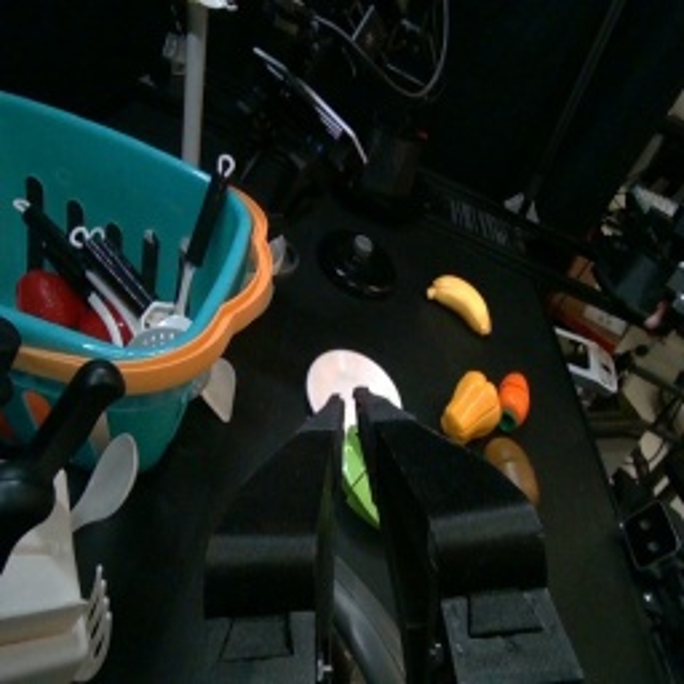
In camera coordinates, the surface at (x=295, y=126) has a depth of 0.398 m.
